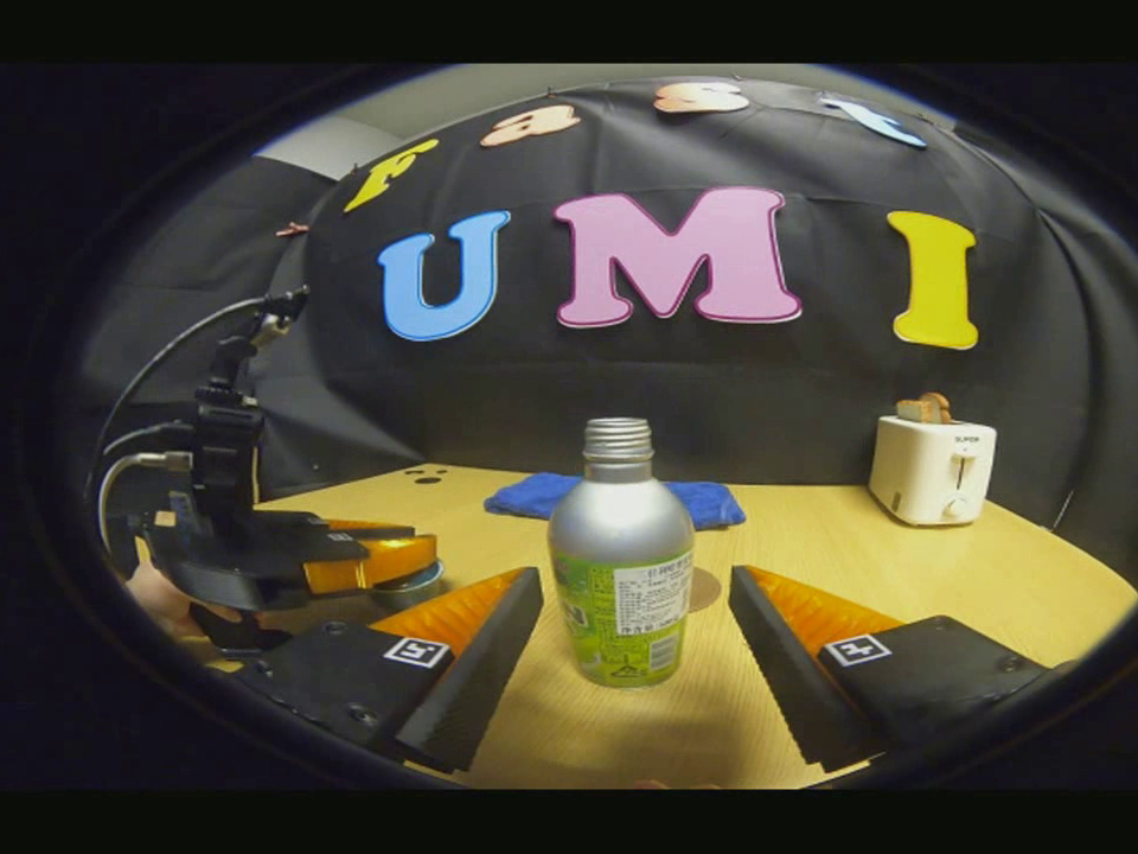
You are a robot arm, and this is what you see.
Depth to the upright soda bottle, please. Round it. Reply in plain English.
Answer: I'd say 16 cm.
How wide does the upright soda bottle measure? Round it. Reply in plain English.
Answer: It measures about 7 cm.
